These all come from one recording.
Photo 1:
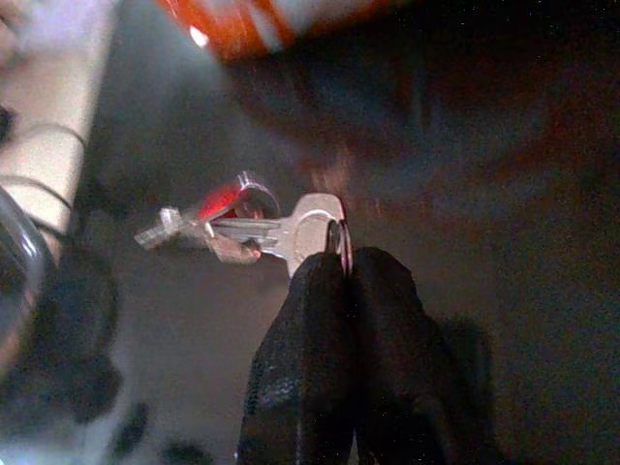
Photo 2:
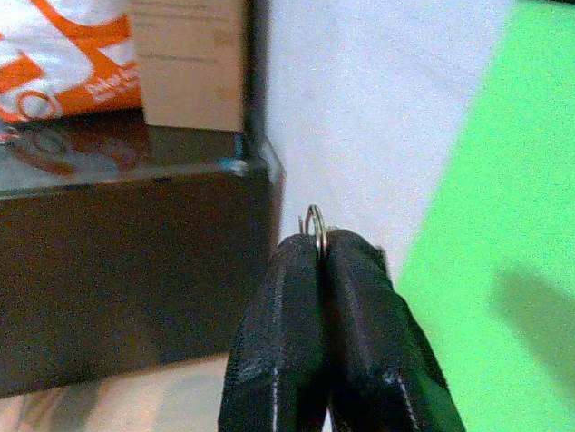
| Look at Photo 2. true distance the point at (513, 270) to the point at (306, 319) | 0.137 m. |
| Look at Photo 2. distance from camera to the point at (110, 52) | 0.552 m. |
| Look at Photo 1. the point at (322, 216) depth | 0.118 m. |
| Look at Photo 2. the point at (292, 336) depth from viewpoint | 0.059 m. |
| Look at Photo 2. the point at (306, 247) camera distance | 0.084 m. |
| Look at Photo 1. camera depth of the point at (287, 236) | 0.122 m. |
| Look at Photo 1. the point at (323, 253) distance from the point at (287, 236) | 0.030 m. |
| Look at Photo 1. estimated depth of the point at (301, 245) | 0.123 m. |
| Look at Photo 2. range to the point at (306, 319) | 0.063 m. |
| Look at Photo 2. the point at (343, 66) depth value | 0.321 m. |
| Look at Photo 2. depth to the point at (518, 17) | 0.147 m. |
